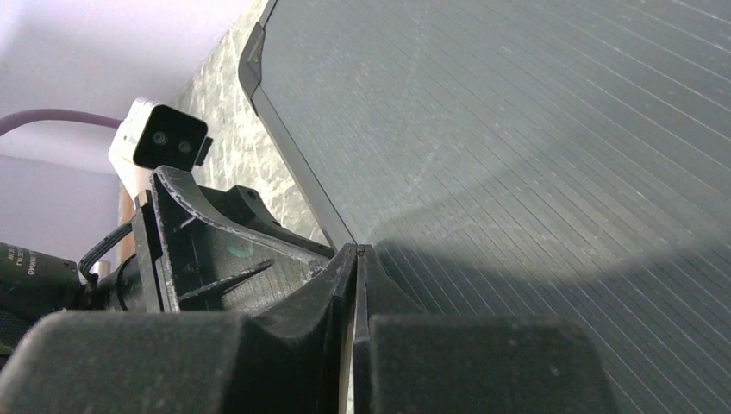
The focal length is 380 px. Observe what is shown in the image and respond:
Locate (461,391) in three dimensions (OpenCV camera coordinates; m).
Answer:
(0.007, 0.015, 0.029)

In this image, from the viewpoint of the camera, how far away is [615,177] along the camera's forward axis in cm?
10.3

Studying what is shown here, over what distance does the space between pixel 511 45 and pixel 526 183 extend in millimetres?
50

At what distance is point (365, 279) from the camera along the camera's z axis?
104 mm

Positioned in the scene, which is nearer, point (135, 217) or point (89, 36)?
point (135, 217)

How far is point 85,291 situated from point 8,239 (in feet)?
2.21

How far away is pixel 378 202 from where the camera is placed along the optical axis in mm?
158

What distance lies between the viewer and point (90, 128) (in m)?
0.69

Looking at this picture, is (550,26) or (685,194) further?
(550,26)

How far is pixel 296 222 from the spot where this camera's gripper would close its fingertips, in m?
0.22

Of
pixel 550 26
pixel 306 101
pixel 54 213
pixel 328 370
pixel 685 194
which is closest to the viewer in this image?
pixel 328 370

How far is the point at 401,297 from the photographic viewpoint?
0.09 metres

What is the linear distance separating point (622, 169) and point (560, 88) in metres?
0.03

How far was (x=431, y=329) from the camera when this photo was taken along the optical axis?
33mm

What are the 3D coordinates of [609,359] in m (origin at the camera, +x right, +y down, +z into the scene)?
(0.063, 0.041, 0.098)

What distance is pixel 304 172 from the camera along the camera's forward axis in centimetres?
19.5

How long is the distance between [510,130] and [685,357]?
76mm

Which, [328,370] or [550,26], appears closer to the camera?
[328,370]

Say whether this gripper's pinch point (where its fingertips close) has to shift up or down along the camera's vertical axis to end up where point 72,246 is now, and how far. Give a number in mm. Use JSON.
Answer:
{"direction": "down", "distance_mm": 64}

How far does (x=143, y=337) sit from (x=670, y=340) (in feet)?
0.37

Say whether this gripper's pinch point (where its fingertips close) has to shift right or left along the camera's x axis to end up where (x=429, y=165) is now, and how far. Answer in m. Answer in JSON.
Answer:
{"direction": "right", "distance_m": 0.028}

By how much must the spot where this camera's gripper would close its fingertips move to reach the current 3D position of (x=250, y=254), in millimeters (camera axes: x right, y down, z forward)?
(-56, 7, 41)

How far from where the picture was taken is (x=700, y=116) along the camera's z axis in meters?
0.09

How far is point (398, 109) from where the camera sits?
15.8 centimetres

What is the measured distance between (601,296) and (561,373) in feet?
0.28

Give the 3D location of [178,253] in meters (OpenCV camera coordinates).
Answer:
(-0.102, 0.025, 0.195)

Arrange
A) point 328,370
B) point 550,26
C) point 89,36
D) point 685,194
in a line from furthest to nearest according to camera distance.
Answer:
point 89,36, point 550,26, point 685,194, point 328,370
